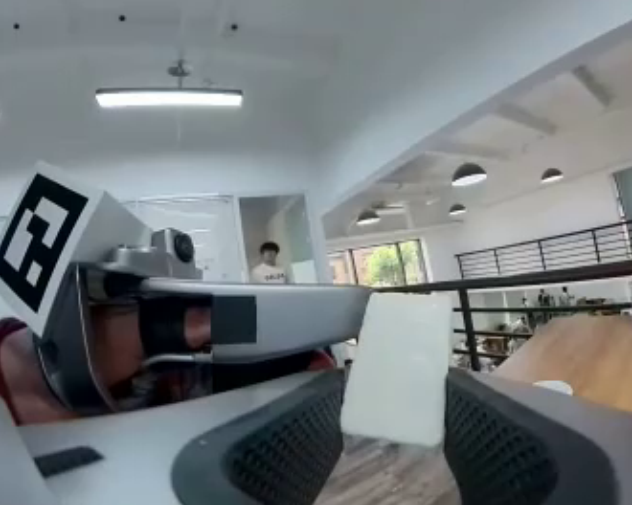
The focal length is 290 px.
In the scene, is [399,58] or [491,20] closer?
[491,20]

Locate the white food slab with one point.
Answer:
(399, 349)

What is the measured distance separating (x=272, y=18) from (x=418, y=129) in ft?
5.803

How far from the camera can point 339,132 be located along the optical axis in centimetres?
308.9

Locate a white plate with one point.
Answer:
(552, 385)

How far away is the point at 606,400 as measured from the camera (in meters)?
0.465

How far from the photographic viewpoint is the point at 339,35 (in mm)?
2580

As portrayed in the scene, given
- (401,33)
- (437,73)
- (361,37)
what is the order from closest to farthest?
(437,73) < (401,33) < (361,37)

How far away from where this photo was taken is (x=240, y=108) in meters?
3.286

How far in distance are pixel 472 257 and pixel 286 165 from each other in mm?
5971

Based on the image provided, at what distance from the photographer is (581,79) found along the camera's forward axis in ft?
9.432

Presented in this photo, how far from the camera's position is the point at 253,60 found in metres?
2.673

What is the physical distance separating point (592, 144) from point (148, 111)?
7423 millimetres

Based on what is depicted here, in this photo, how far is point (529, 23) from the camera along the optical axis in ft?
3.284

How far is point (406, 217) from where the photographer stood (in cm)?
656.2

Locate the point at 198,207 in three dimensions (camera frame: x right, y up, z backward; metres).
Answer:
(-1.295, 0.476, -3.189)

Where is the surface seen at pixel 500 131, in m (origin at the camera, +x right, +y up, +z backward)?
(3.409, 2.356, -4.467)

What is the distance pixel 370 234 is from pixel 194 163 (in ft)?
14.313

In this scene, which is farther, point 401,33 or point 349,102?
point 349,102
